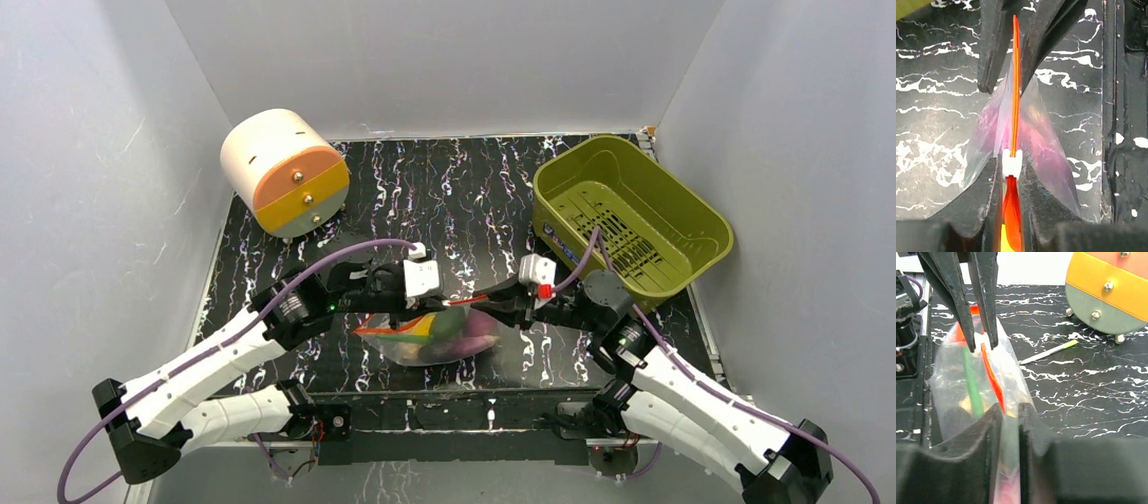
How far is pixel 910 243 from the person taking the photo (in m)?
0.034

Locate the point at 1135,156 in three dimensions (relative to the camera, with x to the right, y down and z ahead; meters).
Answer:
(0.144, 0.038, 0.386)

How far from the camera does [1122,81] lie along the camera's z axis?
41.8 centimetres

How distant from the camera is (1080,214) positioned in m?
0.368

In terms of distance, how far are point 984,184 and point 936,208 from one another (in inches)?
12.26

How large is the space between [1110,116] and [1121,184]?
9.0 centimetres

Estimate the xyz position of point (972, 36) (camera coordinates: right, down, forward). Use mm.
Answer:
(-76, -136, 464)

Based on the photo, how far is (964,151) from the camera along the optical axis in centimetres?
41.0

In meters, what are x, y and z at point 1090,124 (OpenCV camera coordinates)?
(0.091, -0.002, 0.404)

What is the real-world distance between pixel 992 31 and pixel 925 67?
13.03 inches

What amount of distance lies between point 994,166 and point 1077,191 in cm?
26.9

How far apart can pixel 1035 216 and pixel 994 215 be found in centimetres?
1.6

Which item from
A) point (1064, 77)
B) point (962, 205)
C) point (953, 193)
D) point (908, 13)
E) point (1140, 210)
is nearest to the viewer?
point (962, 205)

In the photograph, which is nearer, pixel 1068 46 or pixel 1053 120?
pixel 1053 120

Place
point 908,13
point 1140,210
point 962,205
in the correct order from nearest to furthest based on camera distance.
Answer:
point 962,205 < point 1140,210 < point 908,13

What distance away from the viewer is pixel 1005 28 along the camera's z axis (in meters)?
0.160

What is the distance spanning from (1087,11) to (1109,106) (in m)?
0.153

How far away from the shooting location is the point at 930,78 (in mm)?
450

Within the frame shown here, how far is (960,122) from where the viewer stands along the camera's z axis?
0.424 metres

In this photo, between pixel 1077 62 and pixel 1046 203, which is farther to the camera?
pixel 1077 62

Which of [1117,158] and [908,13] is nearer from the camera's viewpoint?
[1117,158]

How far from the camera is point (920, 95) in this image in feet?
1.454

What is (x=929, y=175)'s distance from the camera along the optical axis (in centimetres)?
40.5
